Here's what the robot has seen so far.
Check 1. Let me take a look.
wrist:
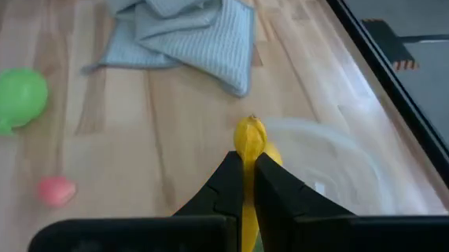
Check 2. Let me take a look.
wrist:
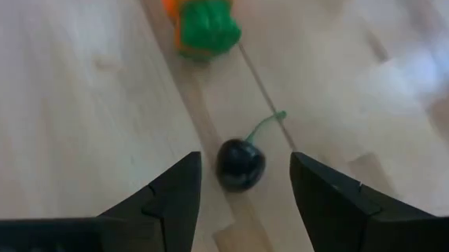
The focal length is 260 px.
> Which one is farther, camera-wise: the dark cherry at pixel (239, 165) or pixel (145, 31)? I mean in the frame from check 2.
pixel (145, 31)
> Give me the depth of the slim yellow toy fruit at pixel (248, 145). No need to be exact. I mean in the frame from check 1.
4 inches
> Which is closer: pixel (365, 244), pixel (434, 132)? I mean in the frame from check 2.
pixel (365, 244)
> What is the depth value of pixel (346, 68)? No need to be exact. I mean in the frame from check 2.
6 inches
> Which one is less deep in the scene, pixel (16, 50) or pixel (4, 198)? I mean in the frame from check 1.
pixel (4, 198)
